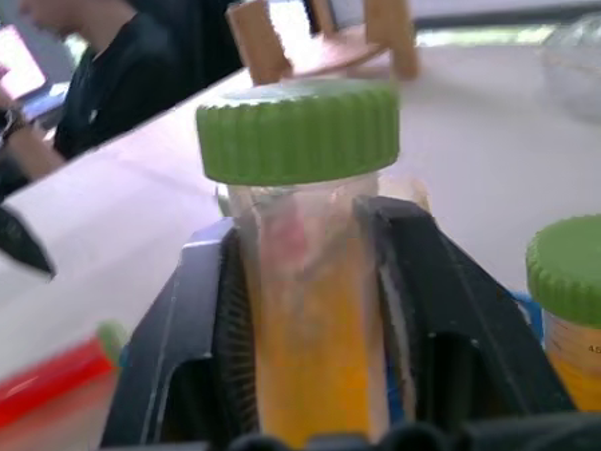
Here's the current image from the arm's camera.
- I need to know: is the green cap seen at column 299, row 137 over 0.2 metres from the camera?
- no
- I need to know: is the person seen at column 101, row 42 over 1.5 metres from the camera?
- no
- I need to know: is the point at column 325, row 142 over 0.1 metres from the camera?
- no
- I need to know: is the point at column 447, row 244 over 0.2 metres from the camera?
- no
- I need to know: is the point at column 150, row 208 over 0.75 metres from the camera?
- no
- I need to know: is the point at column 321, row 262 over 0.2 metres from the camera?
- no
